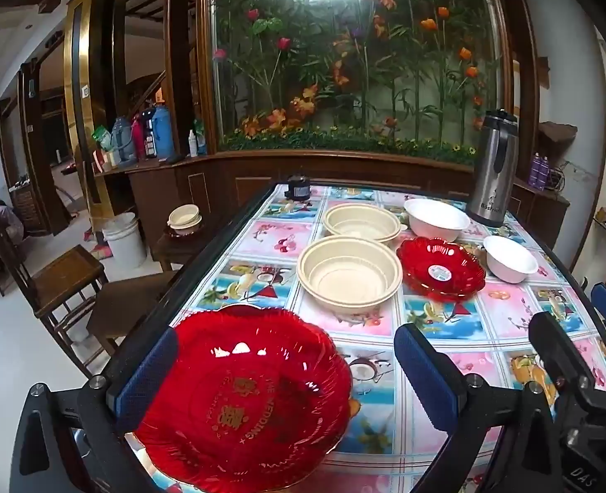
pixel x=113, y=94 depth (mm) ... 1384
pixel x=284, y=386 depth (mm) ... 235
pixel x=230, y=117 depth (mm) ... 1372
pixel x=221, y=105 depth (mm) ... 1327
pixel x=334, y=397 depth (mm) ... 192
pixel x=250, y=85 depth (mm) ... 1248
